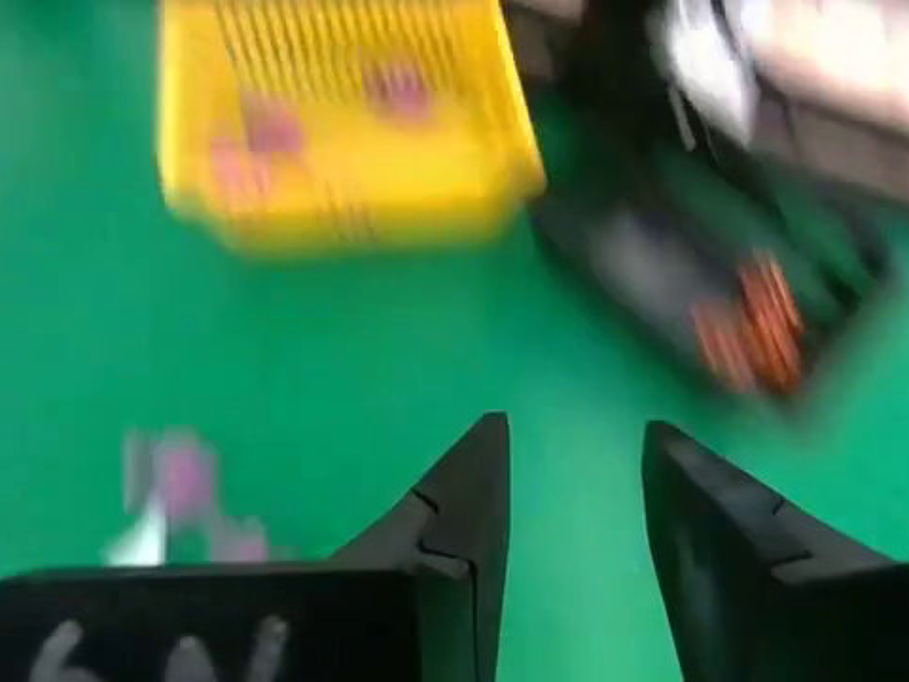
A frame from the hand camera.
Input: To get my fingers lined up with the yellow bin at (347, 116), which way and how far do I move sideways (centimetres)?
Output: 9.9 cm to the left.
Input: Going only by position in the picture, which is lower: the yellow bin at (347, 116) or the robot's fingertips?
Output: The robot's fingertips.
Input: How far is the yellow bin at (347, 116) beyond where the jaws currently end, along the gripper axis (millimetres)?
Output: 243 mm.
